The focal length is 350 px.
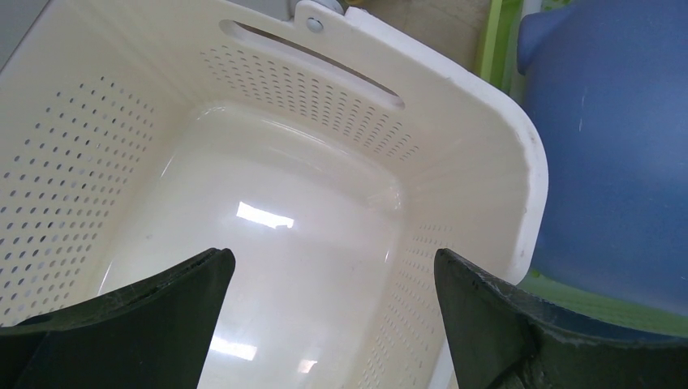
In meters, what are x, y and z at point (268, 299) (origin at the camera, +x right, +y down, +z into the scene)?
(-0.076, 0.095, 0.329)

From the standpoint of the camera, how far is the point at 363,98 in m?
0.219

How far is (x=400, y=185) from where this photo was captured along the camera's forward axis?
34.3 centimetres

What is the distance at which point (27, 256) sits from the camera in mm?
219

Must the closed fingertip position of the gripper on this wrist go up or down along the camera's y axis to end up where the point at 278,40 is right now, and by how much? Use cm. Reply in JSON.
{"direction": "up", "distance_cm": 11.7}

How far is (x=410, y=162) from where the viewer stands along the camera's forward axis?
0.926 feet

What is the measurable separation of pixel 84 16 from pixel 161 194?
0.171 m

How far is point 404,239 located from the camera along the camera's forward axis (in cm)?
33.6

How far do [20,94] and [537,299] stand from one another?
24.2 centimetres

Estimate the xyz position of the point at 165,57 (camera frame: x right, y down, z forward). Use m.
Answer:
(-0.128, -0.099, 0.242)

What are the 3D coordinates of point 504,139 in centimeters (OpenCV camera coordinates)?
(7.5, -2.8, 16.9)

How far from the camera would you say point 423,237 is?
28.9cm

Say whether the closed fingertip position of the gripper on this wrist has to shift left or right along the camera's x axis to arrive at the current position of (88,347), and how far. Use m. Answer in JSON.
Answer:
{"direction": "left", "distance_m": 0.043}

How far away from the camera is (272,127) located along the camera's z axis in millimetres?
337

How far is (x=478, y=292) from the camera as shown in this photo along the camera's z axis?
0.100 metres

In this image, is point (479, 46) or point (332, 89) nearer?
point (332, 89)

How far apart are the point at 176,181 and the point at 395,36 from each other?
0.256 metres

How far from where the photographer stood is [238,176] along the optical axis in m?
0.333

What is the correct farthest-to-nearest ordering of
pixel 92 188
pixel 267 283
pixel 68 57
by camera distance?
pixel 267 283 > pixel 92 188 > pixel 68 57

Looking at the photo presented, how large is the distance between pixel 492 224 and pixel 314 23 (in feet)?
0.442

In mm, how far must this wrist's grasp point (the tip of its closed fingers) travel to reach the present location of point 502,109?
101

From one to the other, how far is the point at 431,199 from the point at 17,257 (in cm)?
28.6

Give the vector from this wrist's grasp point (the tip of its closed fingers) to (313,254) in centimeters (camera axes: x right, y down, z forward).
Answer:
(-2.7, 3.0, 18.7)

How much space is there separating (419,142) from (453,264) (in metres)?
0.130

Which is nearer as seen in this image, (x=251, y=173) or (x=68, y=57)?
(x=68, y=57)

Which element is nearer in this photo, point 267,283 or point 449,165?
point 449,165

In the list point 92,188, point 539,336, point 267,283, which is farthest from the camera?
point 267,283
